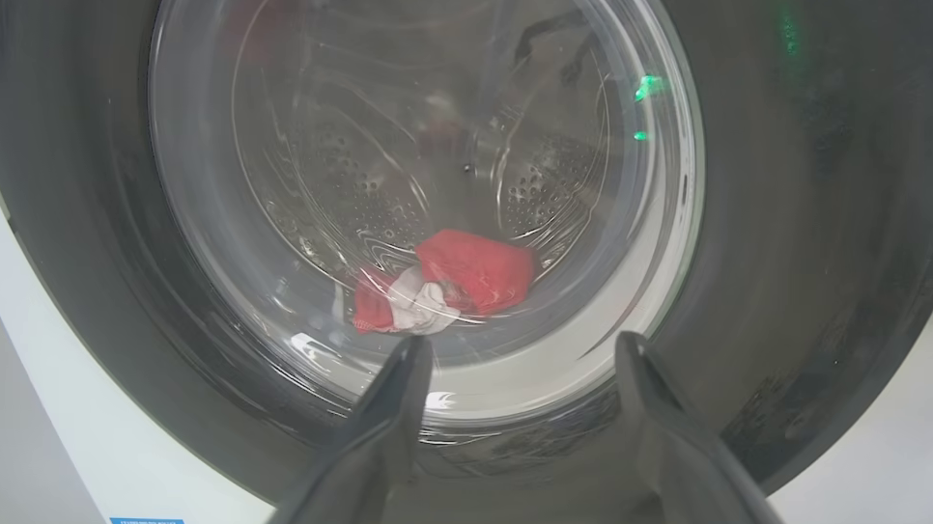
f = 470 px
Tell me how long the red garment at <481, 268> is, end to end.
=> It's 9.5 centimeters long.
Out of the washing machine and the red garment at <481, 268>, which one is the farther away?
=> It would be the red garment.
Does the red garment at <481, 268> fit in 4 centimeters of space side to side?
=> No.
